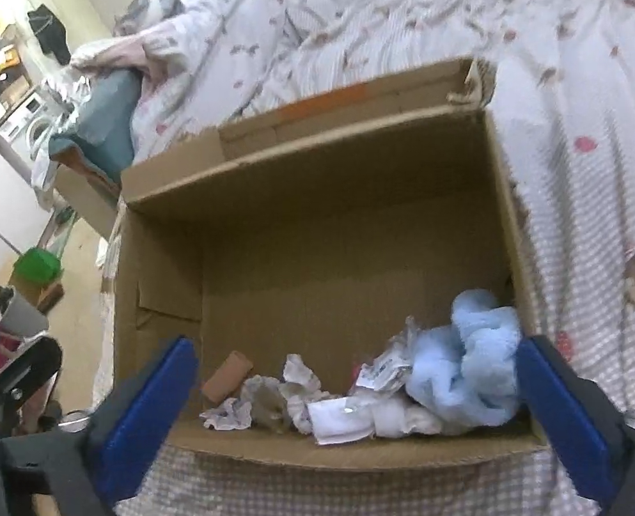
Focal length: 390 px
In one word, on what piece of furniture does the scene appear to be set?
Bed
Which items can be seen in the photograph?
An open cardboard box, a light-blue fluffy cloth, crumpled white items, a small brown block, patterned bedding, a green object and two blue gripper pads are in view.
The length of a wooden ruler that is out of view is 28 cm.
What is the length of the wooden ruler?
The wooden ruler is 28 cm long.
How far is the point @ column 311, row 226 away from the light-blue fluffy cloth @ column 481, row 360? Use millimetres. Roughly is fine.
Around 205 mm.
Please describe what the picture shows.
The picture shows an open cardboard box resting on patterned fabric, with a light-blue fluffy item and crumpled pale pieces along one side of its interior and a gripper's blue pads at the edges of the view.
